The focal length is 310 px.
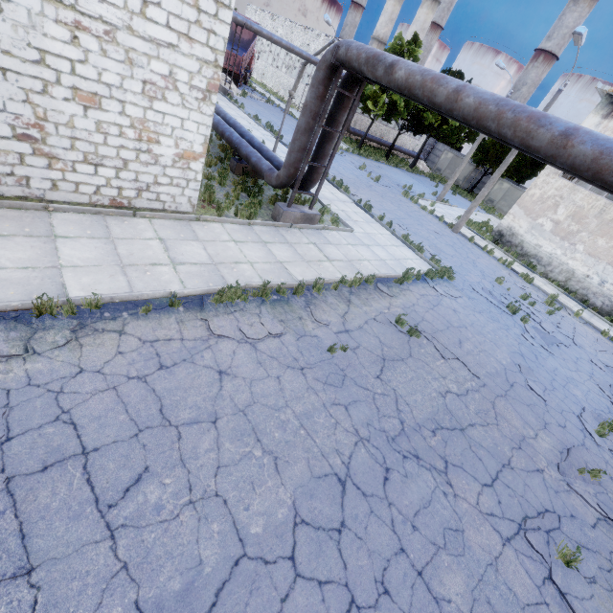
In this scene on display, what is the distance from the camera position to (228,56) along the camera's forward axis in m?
28.9

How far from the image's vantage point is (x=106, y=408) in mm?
4176

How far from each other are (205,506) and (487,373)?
8.09m

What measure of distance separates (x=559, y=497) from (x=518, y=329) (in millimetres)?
7459

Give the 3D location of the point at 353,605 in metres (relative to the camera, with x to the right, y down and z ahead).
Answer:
(0.56, 3.52, 3.61)

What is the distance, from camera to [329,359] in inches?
260

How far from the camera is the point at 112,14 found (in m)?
5.59

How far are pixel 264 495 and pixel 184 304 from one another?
3820mm

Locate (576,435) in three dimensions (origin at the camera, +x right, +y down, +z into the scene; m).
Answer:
(7.13, 3.41, 8.10)

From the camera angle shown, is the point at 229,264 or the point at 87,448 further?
the point at 229,264

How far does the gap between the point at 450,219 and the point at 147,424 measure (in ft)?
82.1

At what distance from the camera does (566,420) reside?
27.7 ft

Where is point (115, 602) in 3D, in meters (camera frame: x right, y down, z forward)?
(-1.82, 2.83, 2.92)

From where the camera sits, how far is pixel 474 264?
16.7 m

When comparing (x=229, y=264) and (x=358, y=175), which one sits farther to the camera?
(x=358, y=175)

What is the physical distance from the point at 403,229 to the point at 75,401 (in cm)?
1593

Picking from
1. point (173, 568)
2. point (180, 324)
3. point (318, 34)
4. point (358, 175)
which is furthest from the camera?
point (318, 34)

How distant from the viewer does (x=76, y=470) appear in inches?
140

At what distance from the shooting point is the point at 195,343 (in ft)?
18.3

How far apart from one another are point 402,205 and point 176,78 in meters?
17.1

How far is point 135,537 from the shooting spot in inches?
131

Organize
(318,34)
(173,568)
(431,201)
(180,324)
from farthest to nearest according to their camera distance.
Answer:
(318,34)
(431,201)
(180,324)
(173,568)

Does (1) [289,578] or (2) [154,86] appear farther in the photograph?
(2) [154,86]
